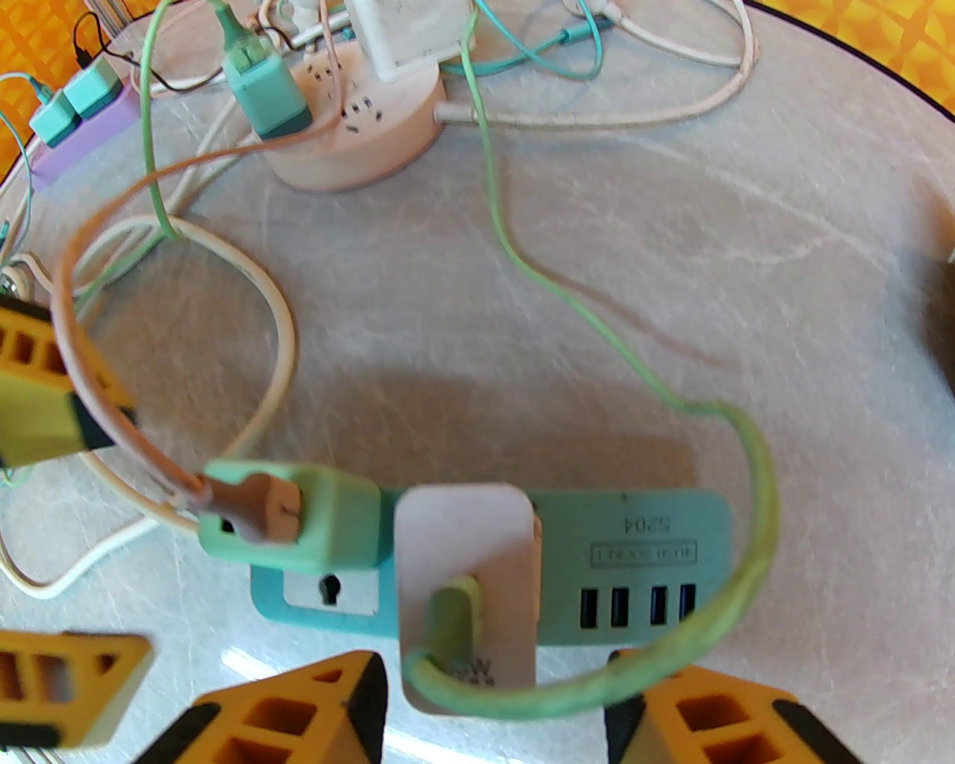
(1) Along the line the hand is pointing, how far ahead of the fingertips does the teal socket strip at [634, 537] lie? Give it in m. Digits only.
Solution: 0.050
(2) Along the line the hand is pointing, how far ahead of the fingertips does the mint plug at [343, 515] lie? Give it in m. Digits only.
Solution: 0.031
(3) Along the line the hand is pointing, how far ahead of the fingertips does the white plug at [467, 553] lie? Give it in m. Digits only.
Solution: 0.015
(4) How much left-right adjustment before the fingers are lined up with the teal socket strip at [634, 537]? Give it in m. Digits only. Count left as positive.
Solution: -0.043
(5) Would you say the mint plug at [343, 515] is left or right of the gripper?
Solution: left
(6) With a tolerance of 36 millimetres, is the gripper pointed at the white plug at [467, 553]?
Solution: yep
